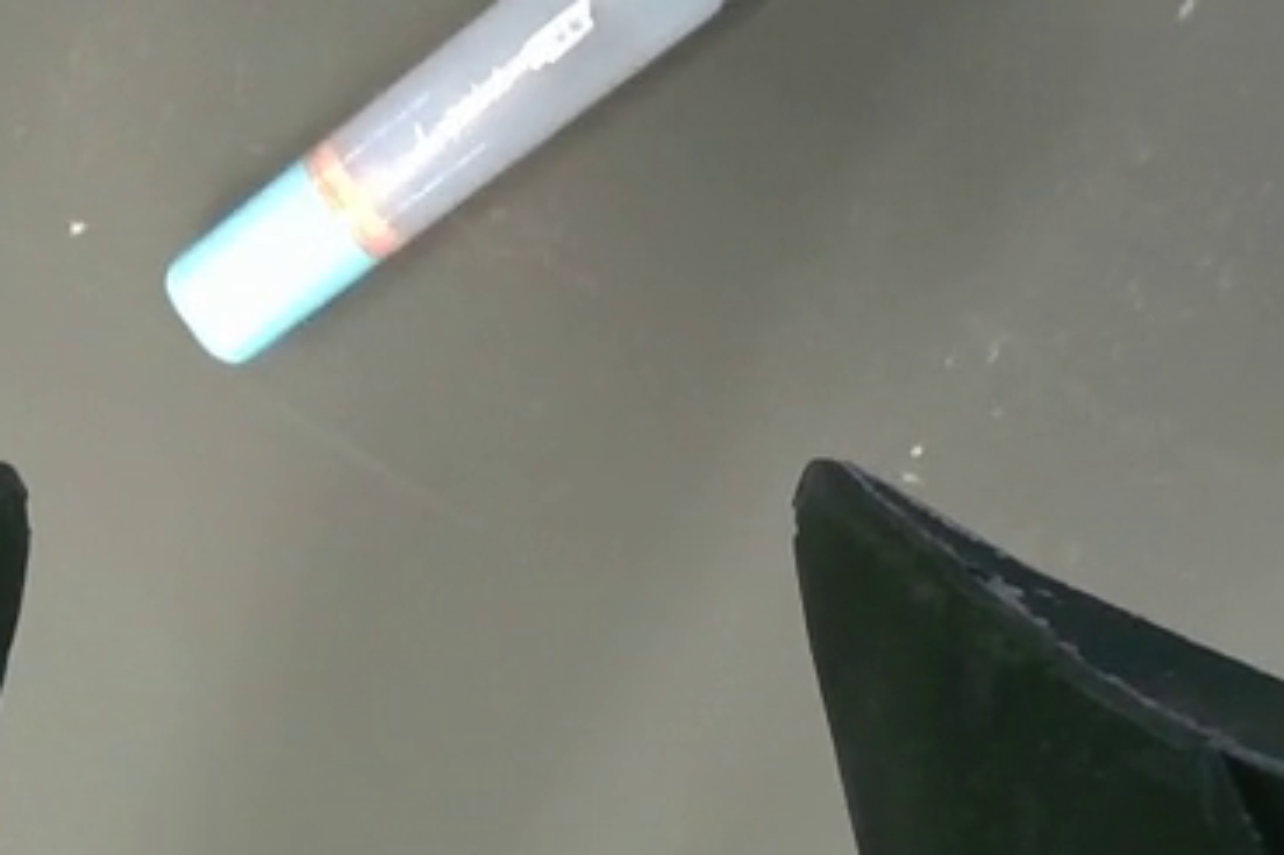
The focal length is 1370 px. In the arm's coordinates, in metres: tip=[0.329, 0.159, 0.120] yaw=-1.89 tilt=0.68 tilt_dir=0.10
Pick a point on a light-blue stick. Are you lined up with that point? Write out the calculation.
Light-blue stick: at (444, 120)
Spot straight below the gripper: (602, 274)
Offset right in the image ≈ -0.025 m
Offset up in the image ≈ 0.029 m
Image right, in the arm's axes = (cos(yaw), sin(yaw)) = (cos(-1.89), sin(-1.89)) = (-0.314, -0.949)
Image up, in the arm's axes = (-sin(yaw), cos(yaw)) = (0.949, -0.314)
Move = offset right × image right + offset up × image up = -0.025 × (-0.314, -0.949) + 0.029 × (0.949, -0.314) = (0.035, 0.015) m
New position = tip + move = (0.329, 0.159) + (0.035, 0.015) = (0.364, 0.174) m
Distance to move = √(0.035² + 0.015²) = 0.038 m
Lined up (within 0.02 m)? 0.038 ≥ 0.02, so no
